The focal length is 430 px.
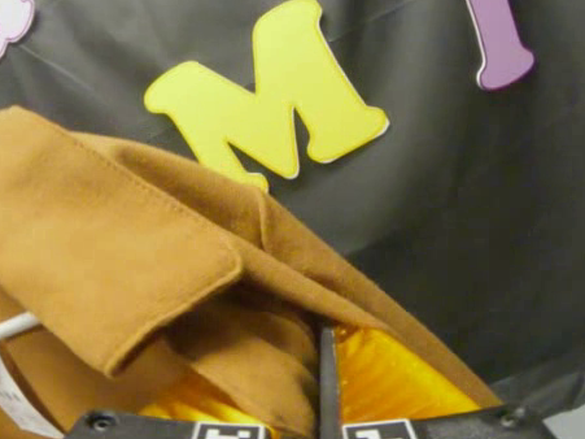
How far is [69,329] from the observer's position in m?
0.10

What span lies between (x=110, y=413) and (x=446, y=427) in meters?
0.07

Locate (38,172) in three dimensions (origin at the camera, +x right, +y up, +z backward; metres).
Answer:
(-0.078, 0.013, -0.110)

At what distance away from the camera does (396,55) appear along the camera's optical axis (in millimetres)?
636

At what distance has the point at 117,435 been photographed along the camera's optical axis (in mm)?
71

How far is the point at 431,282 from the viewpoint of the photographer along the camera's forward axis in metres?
0.78

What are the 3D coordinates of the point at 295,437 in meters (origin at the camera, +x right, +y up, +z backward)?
(0.000, -0.056, -0.082)

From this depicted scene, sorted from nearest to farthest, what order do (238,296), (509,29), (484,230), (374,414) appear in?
(374,414), (238,296), (509,29), (484,230)

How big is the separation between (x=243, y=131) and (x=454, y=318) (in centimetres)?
60.4

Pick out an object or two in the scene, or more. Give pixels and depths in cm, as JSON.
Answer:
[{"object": "coat", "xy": [82, 252], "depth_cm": 10.4}]

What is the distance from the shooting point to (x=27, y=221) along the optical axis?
104 millimetres

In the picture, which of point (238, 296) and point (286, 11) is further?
point (286, 11)

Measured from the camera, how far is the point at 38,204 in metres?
0.11

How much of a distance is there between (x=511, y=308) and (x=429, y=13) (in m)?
0.71

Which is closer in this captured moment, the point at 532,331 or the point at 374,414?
the point at 374,414

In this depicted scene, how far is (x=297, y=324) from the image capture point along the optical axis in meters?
0.13

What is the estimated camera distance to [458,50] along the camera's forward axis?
62.7 centimetres

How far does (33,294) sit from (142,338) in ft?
0.11
